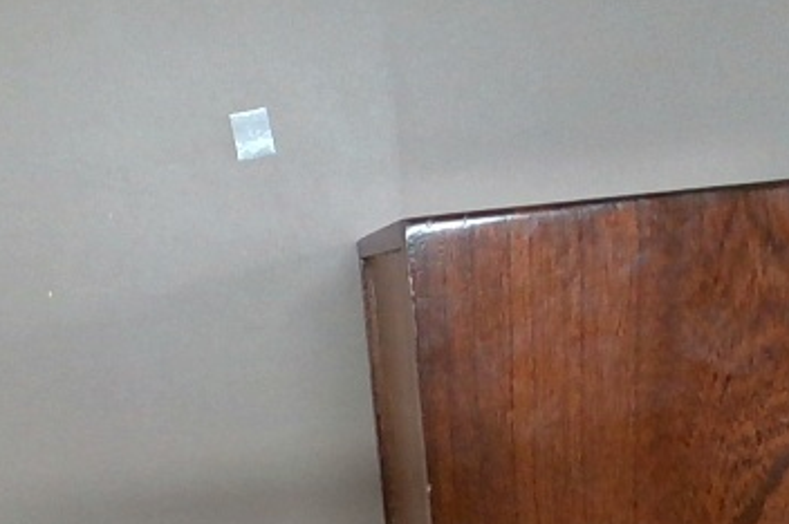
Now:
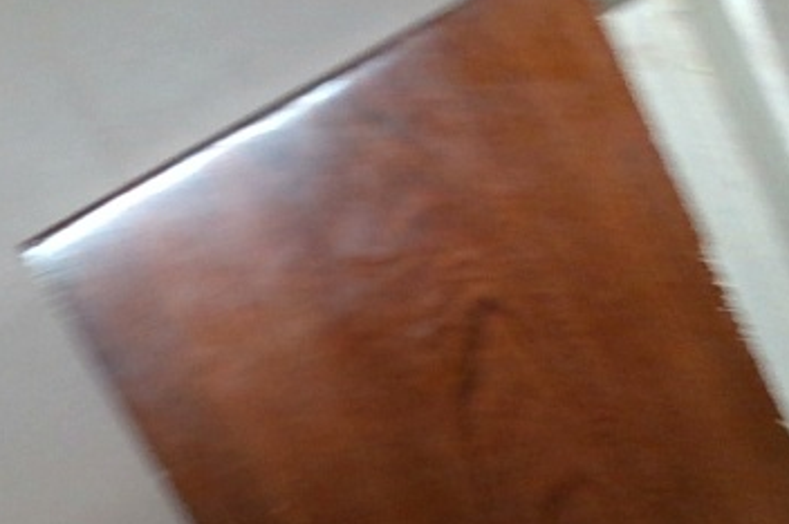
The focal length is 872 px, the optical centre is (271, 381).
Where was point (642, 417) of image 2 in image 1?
out of view
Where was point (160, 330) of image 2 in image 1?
[493, 353]
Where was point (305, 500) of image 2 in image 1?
out of view
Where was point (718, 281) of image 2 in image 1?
out of view
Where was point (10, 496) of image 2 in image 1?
[171, 436]
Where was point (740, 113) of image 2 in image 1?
out of view
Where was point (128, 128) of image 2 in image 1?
[434, 145]
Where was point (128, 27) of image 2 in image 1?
[475, 54]
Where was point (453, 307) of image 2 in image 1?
[766, 445]
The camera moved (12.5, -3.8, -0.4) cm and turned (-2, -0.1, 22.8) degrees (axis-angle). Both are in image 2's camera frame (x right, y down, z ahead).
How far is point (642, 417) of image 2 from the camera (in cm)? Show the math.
Same point in image 1: out of view, so can't triangulate
Estimated depth ≈ 38.1 cm
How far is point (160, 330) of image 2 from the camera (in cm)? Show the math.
Same point in image 1: (493, 353)
Lens distortion: small
Corrected for the turn = (493, 353) rotated by (2, 0.1, -22.8) degrees = (461, 239)
Shift in x = 461 − 160 = 301 px
Pixels from centre = 461 − 271 = 190 px
Depth = (focal length × move right − pixels from centre × move ahead) ÷ shift = (872 × 12.5 − 190 × (-0.4)) ÷ 301 = (10900 − (-76)) ÷ 301 = 10976 ÷ 301 = 36.5 cm
